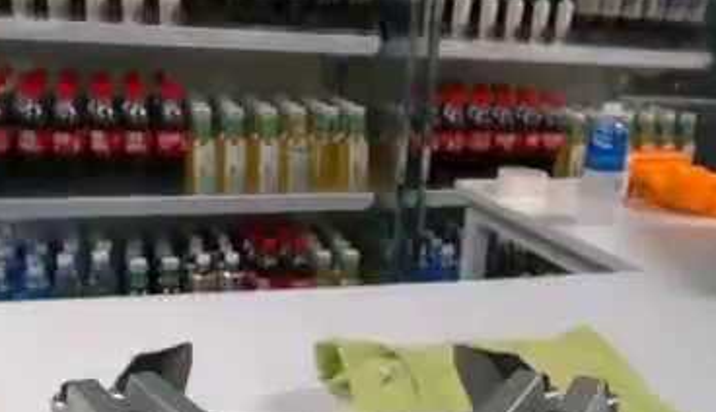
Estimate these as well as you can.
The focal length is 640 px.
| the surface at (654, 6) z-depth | 70.0 in |
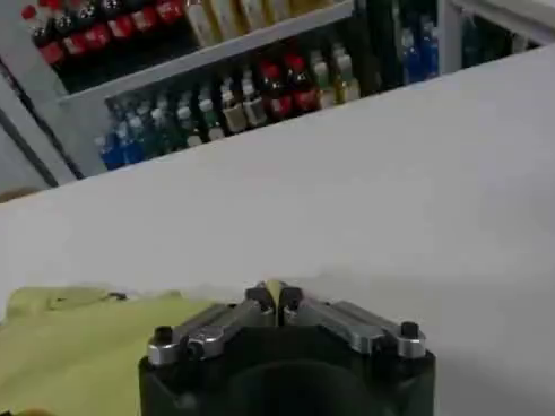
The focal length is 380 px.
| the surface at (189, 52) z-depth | 40.8 in |
